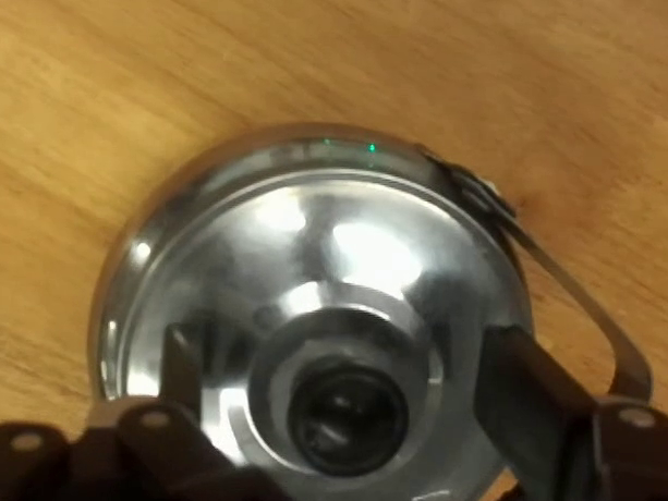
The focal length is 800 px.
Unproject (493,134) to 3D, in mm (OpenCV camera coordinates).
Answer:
(48, -36, 263)

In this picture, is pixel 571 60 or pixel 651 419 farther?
pixel 571 60

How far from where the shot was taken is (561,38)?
0.858 ft

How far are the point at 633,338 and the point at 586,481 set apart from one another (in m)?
0.17

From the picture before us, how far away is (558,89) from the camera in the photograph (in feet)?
0.87

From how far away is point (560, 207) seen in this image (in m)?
0.27

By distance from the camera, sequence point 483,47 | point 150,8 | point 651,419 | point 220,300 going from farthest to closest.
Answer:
1. point 483,47
2. point 150,8
3. point 220,300
4. point 651,419

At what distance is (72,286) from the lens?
0.805ft

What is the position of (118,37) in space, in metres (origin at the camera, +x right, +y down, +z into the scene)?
(-0.064, -0.064, 0.235)

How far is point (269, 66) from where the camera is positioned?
24.5cm

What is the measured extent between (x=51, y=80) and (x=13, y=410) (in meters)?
0.11

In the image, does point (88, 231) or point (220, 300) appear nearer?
point (220, 300)

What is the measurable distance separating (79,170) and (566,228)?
15.7 cm

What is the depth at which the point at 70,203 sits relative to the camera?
24.1cm

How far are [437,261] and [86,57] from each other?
12.5 cm

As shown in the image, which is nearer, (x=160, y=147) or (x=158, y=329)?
(x=158, y=329)

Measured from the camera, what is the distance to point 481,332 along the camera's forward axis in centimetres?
18.8

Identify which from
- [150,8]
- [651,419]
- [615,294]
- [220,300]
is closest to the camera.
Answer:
[651,419]

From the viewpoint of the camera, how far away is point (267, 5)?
0.794 ft

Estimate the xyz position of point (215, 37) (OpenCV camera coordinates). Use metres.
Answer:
(-0.036, -0.064, 0.241)

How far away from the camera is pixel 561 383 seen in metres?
0.14

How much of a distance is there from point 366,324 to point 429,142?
0.330ft

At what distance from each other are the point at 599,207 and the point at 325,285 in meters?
0.13
